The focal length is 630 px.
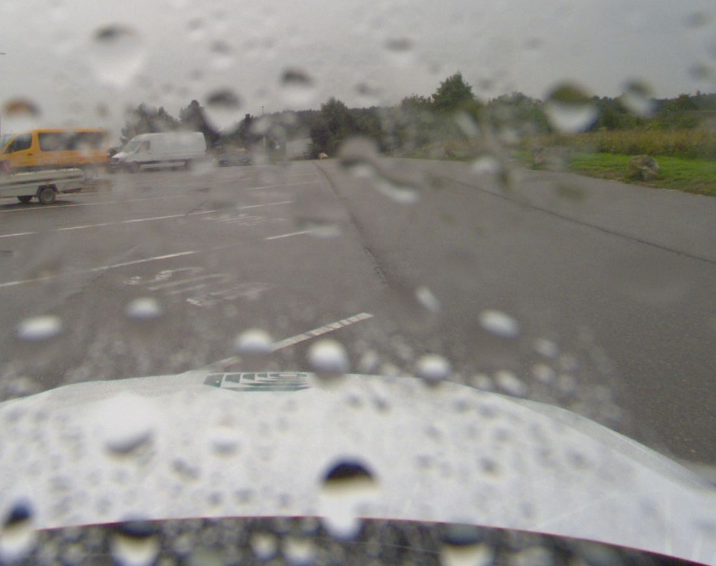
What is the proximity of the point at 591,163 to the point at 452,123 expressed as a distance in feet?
166

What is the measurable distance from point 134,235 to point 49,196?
20.0 feet

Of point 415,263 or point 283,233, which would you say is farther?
point 283,233

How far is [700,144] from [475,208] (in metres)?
9.17

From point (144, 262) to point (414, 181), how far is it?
11.6 metres

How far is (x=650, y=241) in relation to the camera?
8317 millimetres

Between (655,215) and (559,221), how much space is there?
1.38 meters

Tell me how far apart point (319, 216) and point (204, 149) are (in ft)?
109

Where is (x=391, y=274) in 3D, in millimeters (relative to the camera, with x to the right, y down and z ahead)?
(304, -110, 6841)

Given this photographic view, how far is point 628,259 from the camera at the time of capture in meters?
7.41

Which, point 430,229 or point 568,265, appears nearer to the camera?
point 568,265

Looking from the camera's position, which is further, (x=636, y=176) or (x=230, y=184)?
(x=230, y=184)

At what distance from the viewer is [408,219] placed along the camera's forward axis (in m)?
10.7

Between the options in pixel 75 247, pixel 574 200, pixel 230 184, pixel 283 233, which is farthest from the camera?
pixel 230 184

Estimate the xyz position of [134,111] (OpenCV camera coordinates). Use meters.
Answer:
(-16.94, -12.45, 44.52)

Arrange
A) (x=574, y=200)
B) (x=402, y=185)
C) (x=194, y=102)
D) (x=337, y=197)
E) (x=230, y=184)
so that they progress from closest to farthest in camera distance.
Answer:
(x=574, y=200) → (x=337, y=197) → (x=402, y=185) → (x=230, y=184) → (x=194, y=102)

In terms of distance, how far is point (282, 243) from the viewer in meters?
8.68

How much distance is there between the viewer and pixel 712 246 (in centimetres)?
795

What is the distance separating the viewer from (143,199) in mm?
14976

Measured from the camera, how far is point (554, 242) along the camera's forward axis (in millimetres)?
8410

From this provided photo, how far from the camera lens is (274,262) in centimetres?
757

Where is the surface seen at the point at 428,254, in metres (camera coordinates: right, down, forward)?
(0.78, -0.36, 7.82)

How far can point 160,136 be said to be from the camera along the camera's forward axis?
3956cm
